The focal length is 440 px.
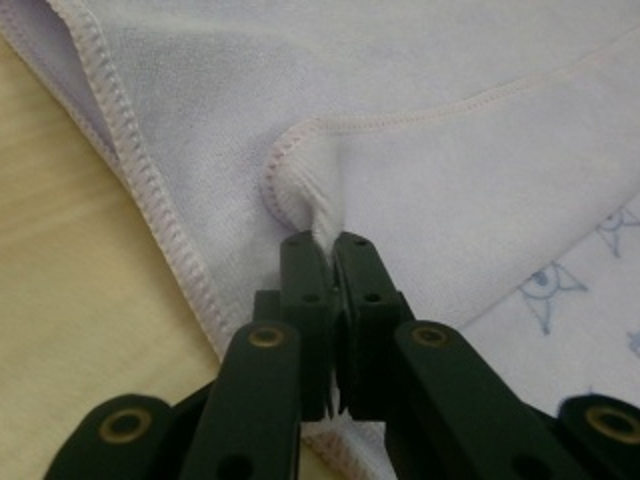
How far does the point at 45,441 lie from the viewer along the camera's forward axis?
3.22 inches

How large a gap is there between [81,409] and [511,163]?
0.18 meters

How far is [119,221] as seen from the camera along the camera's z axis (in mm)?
103

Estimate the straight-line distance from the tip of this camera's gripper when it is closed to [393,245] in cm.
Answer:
3.3

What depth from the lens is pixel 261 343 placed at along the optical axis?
6.9cm

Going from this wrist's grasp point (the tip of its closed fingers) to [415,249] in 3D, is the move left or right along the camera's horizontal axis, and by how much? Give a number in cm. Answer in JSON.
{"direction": "right", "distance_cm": 3.0}

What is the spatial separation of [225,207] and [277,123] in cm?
4.1

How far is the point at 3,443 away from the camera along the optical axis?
3.11 inches

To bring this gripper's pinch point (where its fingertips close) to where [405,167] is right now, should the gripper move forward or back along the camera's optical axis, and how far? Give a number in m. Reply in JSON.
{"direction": "forward", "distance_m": 0.048}

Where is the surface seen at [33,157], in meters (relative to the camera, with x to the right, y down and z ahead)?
(-0.074, -0.022, 0.106)

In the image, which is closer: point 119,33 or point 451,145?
point 119,33

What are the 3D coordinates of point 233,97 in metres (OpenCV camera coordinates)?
(-0.026, -0.043, 0.129)

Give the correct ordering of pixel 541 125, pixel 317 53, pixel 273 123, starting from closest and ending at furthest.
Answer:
pixel 273 123 → pixel 317 53 → pixel 541 125

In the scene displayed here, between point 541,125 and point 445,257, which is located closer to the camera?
point 445,257

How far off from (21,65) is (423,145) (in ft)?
0.44

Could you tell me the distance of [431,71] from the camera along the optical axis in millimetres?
192

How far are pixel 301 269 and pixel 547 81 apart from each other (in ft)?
0.66

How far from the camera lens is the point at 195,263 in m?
0.09

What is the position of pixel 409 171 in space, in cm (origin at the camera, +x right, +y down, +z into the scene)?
(3.2, -2.5, 16.2)

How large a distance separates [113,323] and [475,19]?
0.719 ft

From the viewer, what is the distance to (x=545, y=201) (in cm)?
18.4

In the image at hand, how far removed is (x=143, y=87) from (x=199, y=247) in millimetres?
43

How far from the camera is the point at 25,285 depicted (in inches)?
3.63

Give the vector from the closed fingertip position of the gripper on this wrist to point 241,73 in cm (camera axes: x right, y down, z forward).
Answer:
(-2.5, -6.0, 2.1)

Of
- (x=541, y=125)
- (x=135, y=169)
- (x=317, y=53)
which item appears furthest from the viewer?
(x=541, y=125)

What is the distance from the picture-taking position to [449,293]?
13.5cm

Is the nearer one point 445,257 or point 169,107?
point 169,107
